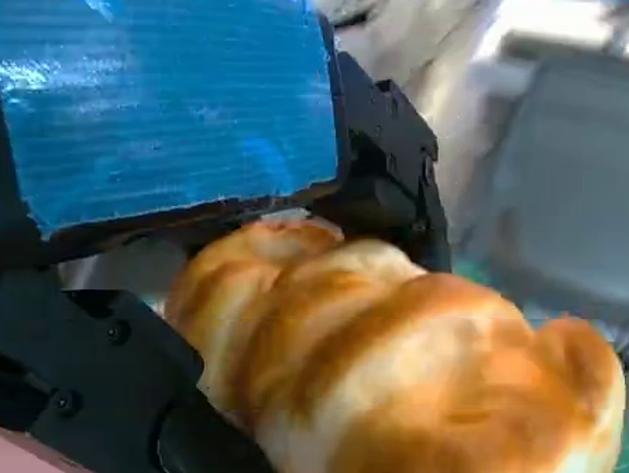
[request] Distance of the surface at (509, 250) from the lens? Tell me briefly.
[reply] 103.7 cm.
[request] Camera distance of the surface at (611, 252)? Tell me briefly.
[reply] 97.9 cm.
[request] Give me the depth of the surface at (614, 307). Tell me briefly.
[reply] 103.7 cm from the camera.
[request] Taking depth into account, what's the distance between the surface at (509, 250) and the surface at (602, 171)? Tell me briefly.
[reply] approx 21.6 cm
